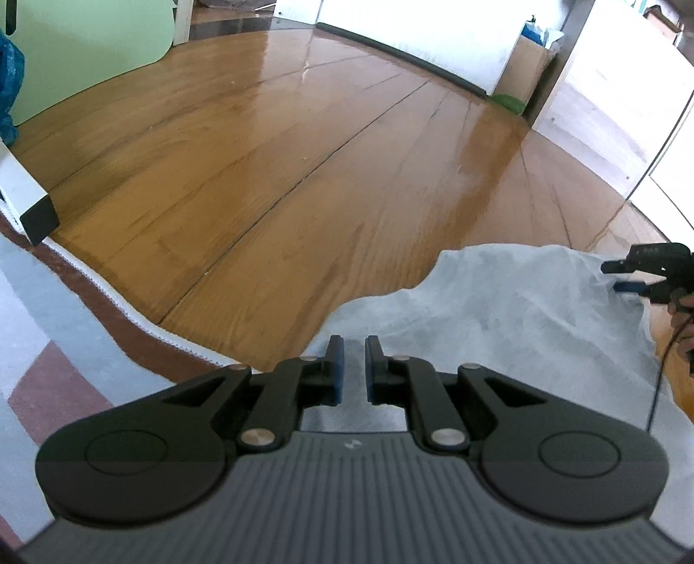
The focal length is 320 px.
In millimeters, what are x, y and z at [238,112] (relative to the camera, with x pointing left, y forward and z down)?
(144, 352, -198)

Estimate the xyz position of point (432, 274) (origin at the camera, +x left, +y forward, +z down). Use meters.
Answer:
(-0.063, 0.249, 0.004)

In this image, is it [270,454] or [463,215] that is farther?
[463,215]

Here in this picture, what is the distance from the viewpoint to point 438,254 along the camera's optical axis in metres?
0.275

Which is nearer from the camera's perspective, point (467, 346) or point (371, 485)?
point (371, 485)

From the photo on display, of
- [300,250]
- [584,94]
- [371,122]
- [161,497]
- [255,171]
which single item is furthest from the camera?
[584,94]

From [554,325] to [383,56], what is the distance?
0.943 metres

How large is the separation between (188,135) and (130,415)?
0.322 metres

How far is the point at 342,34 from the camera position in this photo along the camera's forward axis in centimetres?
94.8

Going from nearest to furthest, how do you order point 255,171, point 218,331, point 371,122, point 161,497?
1. point 161,497
2. point 218,331
3. point 255,171
4. point 371,122

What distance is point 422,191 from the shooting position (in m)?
0.338

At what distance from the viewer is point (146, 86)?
358mm

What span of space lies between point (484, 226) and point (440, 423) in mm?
306

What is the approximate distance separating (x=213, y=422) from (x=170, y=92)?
0.474 m

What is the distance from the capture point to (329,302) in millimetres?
210

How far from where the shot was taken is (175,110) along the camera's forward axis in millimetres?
323

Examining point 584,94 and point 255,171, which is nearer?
point 255,171

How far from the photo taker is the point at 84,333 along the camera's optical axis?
13.3 cm

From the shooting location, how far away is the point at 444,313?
0.218 metres

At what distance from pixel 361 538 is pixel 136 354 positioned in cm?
15.9

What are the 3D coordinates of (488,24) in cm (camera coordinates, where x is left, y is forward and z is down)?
(-43.8, 73.7, -78.9)

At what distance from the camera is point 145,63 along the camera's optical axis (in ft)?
1.350

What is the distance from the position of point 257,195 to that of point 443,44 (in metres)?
0.991
